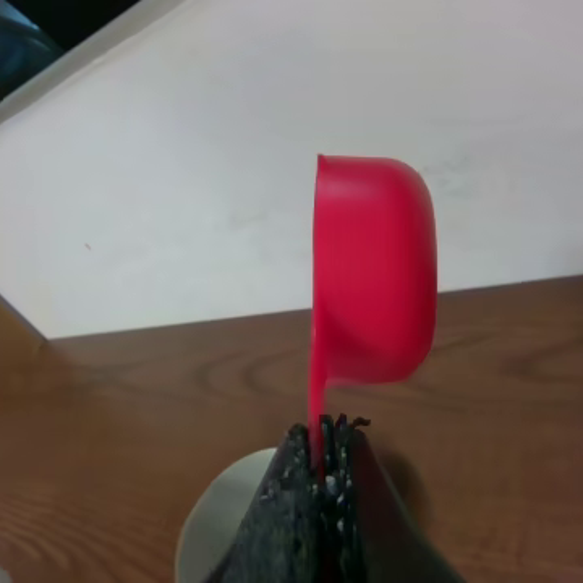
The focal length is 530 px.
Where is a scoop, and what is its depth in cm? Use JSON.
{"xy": [373, 313], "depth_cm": 10.0}
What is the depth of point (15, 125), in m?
0.650
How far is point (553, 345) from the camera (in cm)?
44.6
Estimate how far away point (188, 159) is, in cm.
58.0
